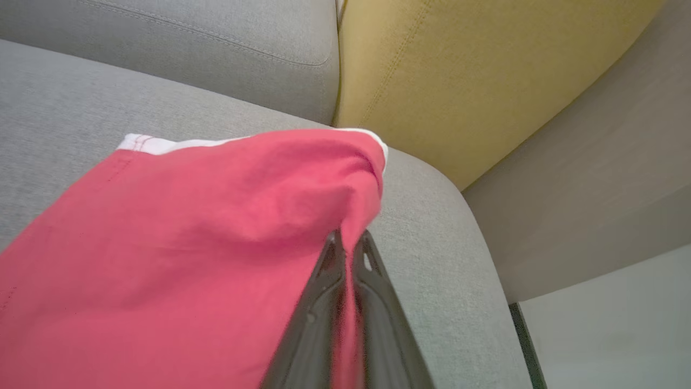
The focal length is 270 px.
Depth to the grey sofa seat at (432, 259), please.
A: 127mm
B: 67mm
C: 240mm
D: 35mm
C
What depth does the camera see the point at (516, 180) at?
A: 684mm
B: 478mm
B
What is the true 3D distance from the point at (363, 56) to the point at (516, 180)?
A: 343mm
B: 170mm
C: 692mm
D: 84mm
A
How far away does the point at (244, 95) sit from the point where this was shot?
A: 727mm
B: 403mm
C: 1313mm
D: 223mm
B
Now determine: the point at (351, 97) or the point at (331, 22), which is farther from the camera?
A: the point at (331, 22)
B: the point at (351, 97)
A
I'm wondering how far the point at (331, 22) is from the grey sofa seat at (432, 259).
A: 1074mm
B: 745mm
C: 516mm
C
